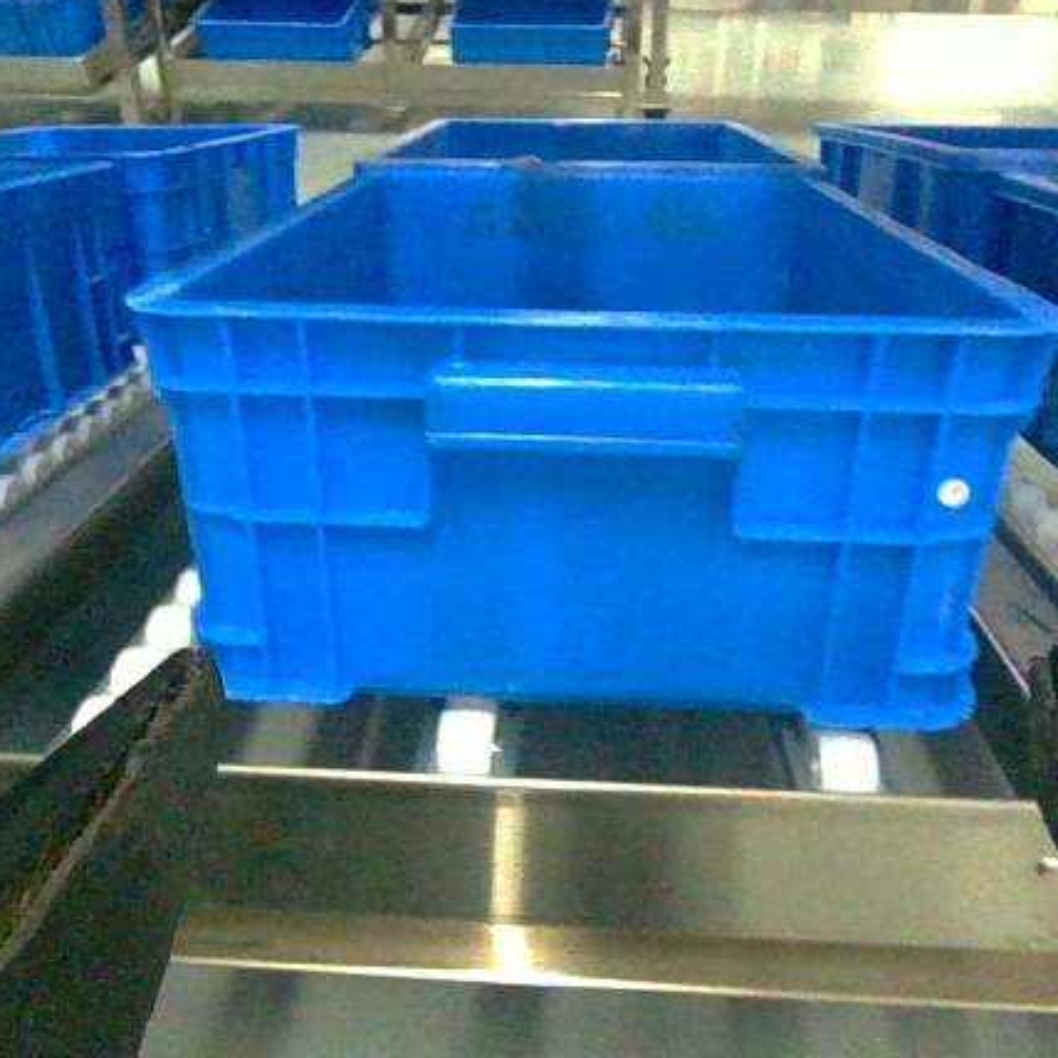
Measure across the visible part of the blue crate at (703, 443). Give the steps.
Real span ≈ 28.5 cm
Edge pixels: (173, 420), (1003, 456)
Apparent span = sqrt((1003 - 173)^2 + (456 - 420)^2) = 831 px
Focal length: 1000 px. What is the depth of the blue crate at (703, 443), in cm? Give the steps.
Distance = focal length * real span / apparent span = 1000 * 28.5 / 831 = 34.3 cm
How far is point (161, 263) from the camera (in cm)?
80.7
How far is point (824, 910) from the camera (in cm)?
34.3
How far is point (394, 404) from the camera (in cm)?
33.3
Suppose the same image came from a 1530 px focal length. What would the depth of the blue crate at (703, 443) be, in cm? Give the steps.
Distance = focal length * real span / apparent span = 1530 * 28.5 / 831 = 52.5 cm
